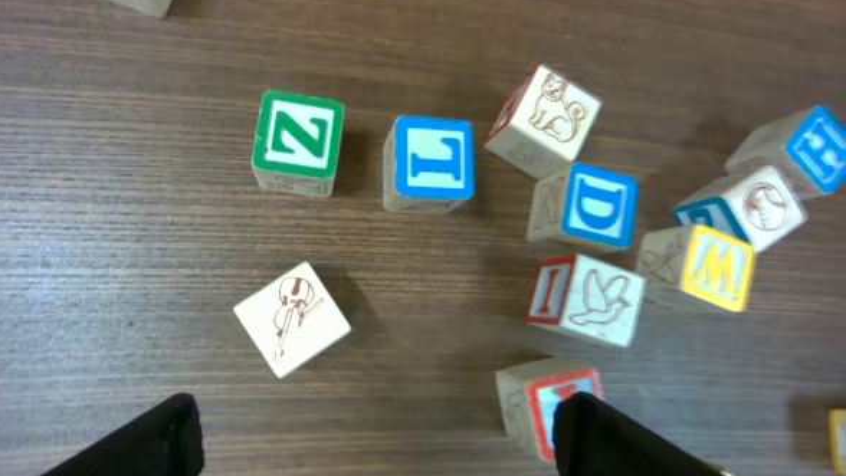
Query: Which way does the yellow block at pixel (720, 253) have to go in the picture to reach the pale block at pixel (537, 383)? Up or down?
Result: Down
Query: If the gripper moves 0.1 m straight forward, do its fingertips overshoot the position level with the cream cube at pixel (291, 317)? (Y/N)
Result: Y
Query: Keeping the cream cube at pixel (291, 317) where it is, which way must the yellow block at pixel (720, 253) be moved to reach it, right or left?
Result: Left
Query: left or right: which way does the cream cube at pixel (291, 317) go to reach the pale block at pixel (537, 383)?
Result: Right
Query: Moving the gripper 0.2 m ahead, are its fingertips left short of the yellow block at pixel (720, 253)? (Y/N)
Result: N
